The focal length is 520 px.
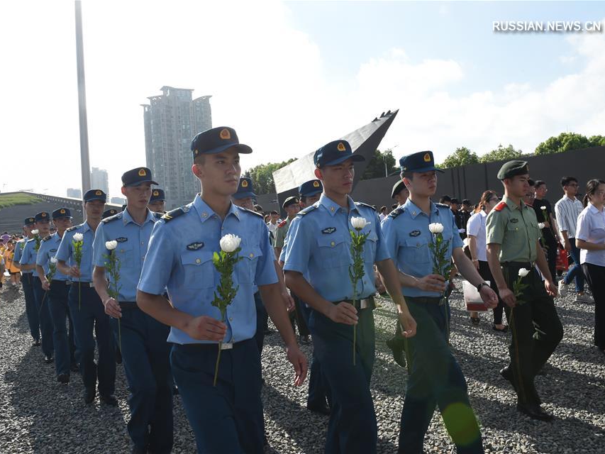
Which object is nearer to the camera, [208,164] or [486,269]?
[208,164]

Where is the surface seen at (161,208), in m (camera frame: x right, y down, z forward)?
(-2.22, -0.29, 8.13)

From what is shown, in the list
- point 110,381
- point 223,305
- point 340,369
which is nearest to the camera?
point 223,305

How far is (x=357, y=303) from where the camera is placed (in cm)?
341

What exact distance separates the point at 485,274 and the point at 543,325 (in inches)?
162

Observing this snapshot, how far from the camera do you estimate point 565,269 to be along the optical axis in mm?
12884

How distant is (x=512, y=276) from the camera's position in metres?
4.90

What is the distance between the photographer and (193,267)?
2.72 metres

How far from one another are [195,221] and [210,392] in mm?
902

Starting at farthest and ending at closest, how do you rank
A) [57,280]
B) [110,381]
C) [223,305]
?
[57,280] → [110,381] → [223,305]

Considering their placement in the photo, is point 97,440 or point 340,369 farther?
point 97,440

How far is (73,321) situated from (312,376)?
296 cm

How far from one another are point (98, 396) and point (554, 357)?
5.68 m

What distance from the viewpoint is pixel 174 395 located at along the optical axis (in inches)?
246

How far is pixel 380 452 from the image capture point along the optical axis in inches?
162

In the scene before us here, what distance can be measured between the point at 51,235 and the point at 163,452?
554 cm

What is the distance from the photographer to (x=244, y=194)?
21.6 ft

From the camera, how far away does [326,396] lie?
202 inches

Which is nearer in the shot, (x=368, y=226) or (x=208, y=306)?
(x=208, y=306)

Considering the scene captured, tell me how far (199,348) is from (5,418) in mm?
4497

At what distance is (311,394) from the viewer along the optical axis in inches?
204

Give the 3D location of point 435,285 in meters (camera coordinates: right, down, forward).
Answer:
(0.98, 0.43, 3.79)

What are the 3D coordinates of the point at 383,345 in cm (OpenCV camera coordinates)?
(127, 187, 810)
